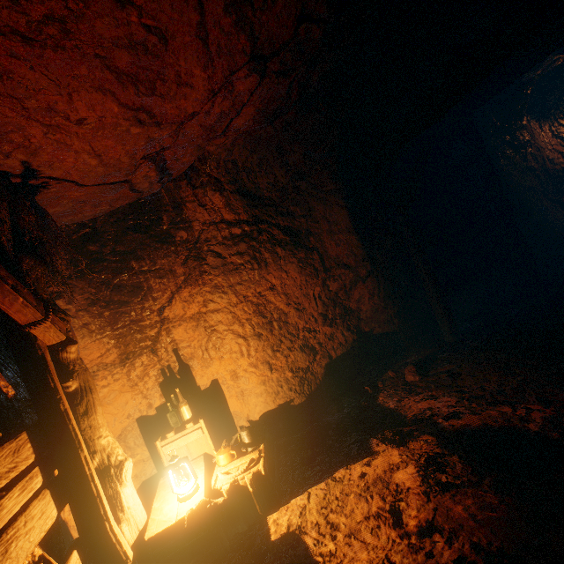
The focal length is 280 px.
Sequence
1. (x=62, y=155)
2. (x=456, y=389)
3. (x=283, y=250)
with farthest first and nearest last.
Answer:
(x=283, y=250)
(x=456, y=389)
(x=62, y=155)

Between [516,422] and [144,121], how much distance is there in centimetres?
520

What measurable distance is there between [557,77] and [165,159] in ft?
32.1

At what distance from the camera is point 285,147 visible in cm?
479

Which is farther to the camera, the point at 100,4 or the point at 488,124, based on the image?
the point at 488,124

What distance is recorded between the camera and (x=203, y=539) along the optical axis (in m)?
2.79

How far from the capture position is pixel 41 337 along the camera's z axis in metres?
2.56

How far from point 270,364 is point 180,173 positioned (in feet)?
11.4

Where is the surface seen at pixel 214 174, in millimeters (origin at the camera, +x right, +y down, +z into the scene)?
(-1051, -1682, 4395)

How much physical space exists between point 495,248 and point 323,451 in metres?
5.96

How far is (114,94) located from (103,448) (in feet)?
11.2

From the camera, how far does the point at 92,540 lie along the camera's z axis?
7.90 ft

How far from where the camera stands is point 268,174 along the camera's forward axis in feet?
16.8

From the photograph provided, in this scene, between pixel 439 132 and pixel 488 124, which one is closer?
pixel 439 132

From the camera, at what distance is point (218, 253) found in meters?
4.84

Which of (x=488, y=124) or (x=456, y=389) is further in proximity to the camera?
(x=488, y=124)

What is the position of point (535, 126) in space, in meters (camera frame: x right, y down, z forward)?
(6.76, -4.15, 7.52)

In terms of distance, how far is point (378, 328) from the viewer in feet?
19.9

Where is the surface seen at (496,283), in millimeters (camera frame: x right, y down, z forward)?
(4800, 30, 6309)

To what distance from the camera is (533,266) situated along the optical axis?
6.22 metres

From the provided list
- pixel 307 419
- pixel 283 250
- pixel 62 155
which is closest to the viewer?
pixel 62 155

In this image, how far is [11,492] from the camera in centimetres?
193

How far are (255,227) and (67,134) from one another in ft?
9.09
